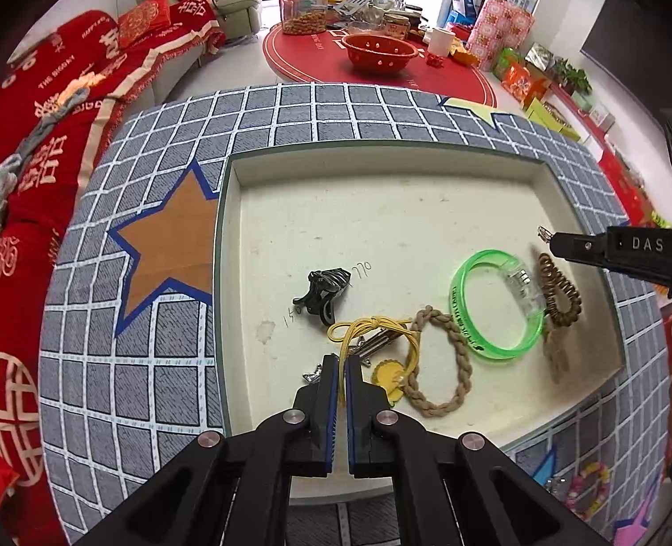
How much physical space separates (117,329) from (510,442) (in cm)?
26.0

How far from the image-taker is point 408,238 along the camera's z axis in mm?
182

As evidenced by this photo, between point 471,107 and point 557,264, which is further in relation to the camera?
point 471,107

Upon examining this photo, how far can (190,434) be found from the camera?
0.126 m

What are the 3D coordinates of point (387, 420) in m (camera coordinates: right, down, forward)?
(0.015, 0.044, 0.072)

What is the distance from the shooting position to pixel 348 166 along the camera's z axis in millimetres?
195

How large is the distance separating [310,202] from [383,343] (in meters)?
0.110

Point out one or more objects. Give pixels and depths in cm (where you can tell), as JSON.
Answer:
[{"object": "silver-toned bar clip", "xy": [376, 342], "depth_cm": 14.3}, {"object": "red-draped sofa", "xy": [68, 151]}, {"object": "multicoloured bead bracelet", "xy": [591, 486]}, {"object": "tan twisted-rope bracelet", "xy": [442, 358]}, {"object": "translucent green plastic bangle", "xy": [496, 316]}, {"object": "round table", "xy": [132, 415], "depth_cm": 12.5}]

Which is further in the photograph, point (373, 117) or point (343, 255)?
point (373, 117)

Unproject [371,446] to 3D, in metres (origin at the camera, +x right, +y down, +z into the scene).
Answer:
(0.010, 0.049, 0.066)

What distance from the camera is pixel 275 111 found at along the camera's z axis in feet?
0.819

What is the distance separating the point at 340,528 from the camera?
10.7cm

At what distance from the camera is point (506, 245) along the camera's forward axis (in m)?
0.187

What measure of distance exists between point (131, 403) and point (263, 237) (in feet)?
0.485

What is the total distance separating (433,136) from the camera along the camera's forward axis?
238mm

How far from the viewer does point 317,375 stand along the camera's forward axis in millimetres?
143

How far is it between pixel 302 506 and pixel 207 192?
0.230 meters

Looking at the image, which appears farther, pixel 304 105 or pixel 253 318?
pixel 304 105
